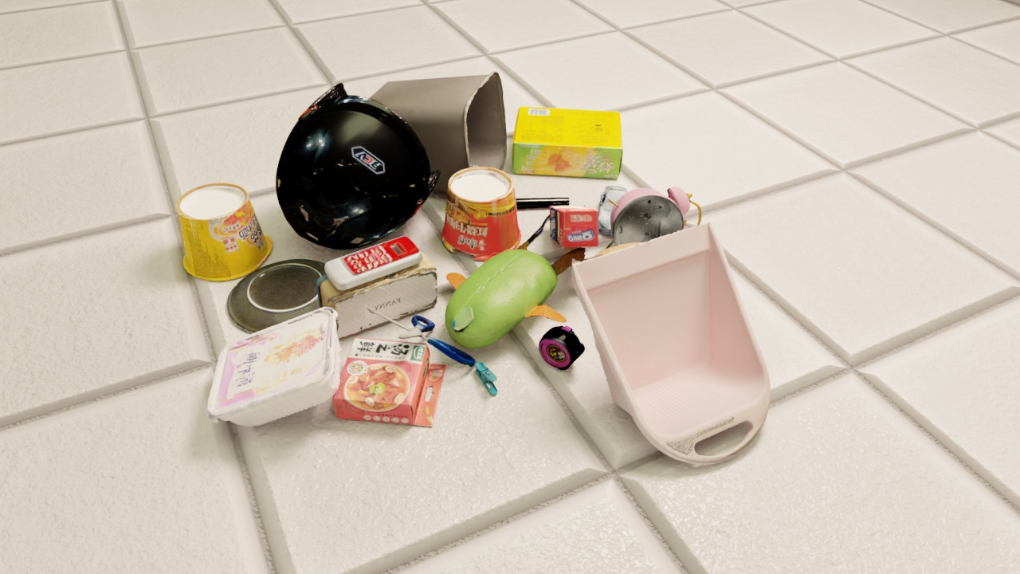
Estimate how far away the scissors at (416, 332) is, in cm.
100.2
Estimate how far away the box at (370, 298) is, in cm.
107.0
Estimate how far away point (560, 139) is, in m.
1.405
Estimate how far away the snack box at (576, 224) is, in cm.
115.9
